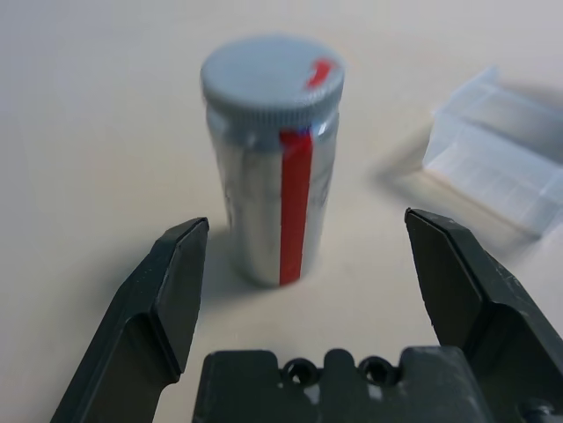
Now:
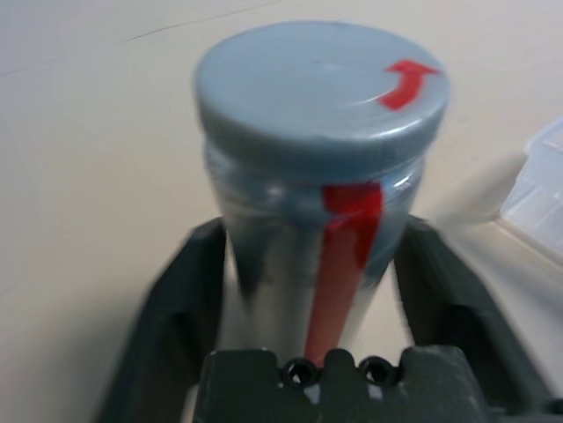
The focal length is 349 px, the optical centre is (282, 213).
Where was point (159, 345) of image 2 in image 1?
on the gripper
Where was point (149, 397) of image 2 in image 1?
on the gripper
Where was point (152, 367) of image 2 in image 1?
on the gripper
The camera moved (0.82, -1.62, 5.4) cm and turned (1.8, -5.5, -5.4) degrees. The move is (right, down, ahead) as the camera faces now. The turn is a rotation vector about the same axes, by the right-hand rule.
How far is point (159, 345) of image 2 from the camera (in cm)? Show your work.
Same point in image 1: it moves with the camera, so can't triangulate
Depth by eye ≈ 6.9 cm
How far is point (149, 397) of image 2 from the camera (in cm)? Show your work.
Same point in image 1: it moves with the camera, so can't triangulate
Depth by eye ≈ 6.3 cm
